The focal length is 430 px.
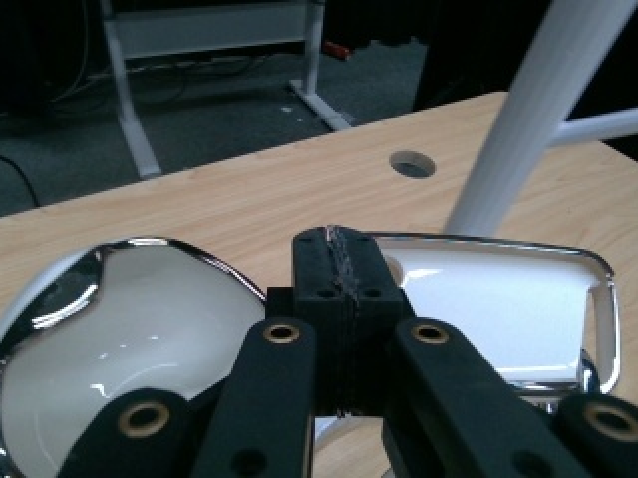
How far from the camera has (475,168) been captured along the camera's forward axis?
6.82 inches

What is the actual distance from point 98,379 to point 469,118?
507 mm

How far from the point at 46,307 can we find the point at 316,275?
119 millimetres

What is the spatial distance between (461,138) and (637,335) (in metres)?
0.269

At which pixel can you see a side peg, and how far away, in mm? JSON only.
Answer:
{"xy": [633, 118], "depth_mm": 148}

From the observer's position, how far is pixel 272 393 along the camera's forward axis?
0.058m

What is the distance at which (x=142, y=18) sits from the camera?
4.461ft

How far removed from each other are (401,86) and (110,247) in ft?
6.730

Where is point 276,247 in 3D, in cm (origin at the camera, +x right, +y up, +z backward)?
(-3.6, -0.8, -36.2)

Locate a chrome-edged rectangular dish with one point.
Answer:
[505,299]

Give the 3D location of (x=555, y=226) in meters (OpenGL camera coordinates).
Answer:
(0.223, 0.012, -0.426)

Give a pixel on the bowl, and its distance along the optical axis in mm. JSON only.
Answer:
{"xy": [112, 339], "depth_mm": 225}

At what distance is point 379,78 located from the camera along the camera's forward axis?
208.1 centimetres

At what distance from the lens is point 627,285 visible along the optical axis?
0.383m

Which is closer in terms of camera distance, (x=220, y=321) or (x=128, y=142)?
(x=220, y=321)

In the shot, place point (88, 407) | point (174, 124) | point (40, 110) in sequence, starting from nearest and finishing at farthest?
point (88, 407) < point (40, 110) < point (174, 124)

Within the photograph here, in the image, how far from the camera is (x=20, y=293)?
0.521ft

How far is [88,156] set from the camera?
1.410 m

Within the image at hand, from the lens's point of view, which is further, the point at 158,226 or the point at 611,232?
the point at 611,232

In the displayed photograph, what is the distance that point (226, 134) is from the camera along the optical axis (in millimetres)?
1594
